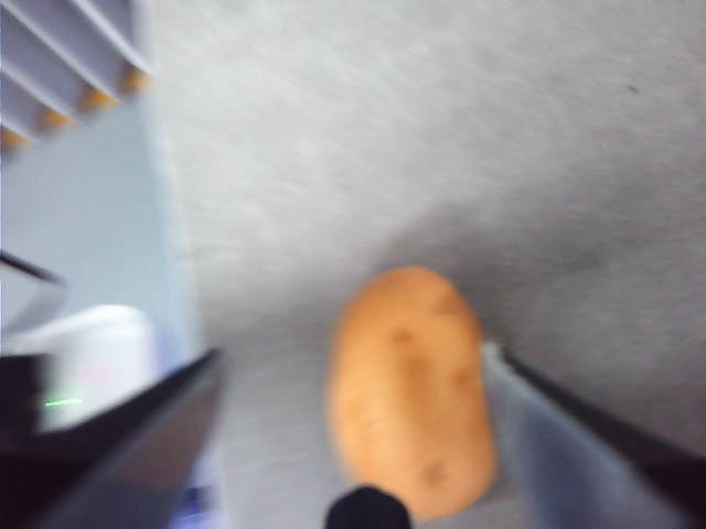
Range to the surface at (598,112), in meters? approximately 0.239m
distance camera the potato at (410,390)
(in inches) approximately 6.4in
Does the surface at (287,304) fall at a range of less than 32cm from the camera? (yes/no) yes
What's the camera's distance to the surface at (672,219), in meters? approximately 0.216m
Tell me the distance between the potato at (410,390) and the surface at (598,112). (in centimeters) approximately 16.8cm
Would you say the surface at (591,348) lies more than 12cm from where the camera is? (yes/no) yes
